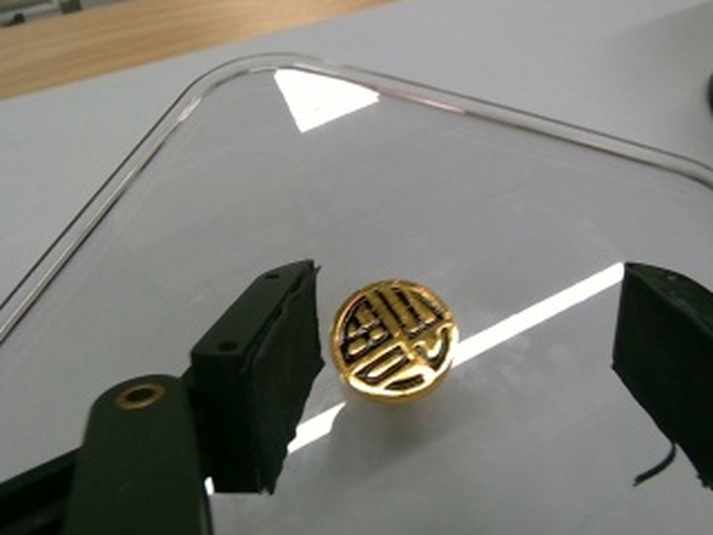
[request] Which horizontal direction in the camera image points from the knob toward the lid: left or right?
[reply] right
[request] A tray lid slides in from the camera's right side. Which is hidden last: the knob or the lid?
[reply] the knob
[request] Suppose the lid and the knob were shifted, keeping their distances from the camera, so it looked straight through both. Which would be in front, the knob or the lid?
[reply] the knob
